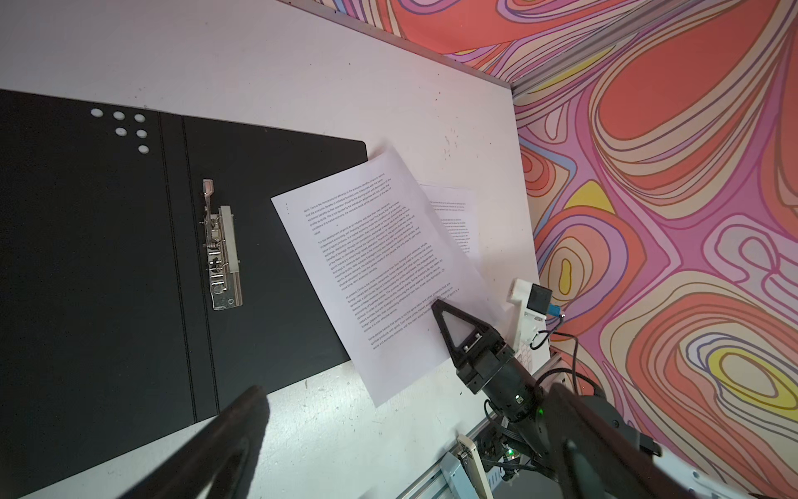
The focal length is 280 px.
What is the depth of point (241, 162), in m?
0.338
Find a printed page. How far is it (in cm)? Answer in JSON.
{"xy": [383, 260], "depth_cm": 44.0}
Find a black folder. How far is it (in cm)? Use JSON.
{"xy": [126, 361], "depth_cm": 26.2}
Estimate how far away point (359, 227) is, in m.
0.429
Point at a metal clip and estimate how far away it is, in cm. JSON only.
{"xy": [220, 234], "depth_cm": 31.3}
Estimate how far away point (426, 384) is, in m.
0.491
